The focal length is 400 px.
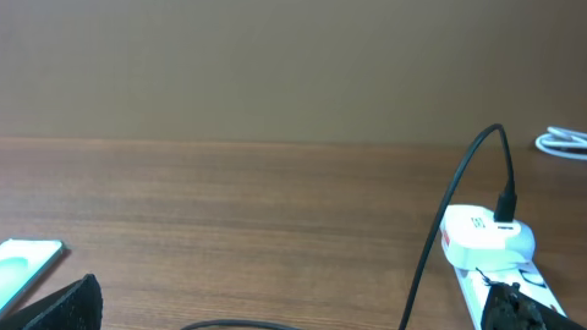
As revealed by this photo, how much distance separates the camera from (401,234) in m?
0.429

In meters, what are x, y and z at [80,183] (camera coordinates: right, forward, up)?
(-0.290, 0.537, -0.026)

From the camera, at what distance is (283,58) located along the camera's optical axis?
593mm

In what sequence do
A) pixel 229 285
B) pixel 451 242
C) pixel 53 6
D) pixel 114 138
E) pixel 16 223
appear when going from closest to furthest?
pixel 451 242, pixel 229 285, pixel 16 223, pixel 53 6, pixel 114 138

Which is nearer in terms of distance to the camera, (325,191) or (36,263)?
(36,263)

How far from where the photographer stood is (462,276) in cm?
34.8

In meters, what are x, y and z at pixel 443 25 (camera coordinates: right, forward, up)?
(0.211, 0.553, 0.198)

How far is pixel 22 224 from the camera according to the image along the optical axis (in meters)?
0.453

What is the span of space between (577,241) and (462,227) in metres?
0.169

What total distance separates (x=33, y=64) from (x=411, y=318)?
66.3 centimetres

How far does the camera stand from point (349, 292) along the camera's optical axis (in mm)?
353

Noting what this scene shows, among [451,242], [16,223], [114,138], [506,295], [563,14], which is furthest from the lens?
[114,138]

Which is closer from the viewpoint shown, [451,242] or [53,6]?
[451,242]

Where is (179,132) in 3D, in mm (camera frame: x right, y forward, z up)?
(-192, 665, 55)

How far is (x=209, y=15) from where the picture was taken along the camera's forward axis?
0.573m

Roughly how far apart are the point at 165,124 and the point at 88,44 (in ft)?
0.547

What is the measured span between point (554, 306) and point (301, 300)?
199 millimetres

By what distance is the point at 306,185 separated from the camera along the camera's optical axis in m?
0.524

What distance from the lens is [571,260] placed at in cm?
38.5

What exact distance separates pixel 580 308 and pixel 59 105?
746mm

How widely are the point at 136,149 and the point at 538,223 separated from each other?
22.27 inches

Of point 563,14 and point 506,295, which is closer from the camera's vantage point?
point 506,295

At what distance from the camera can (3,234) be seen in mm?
437
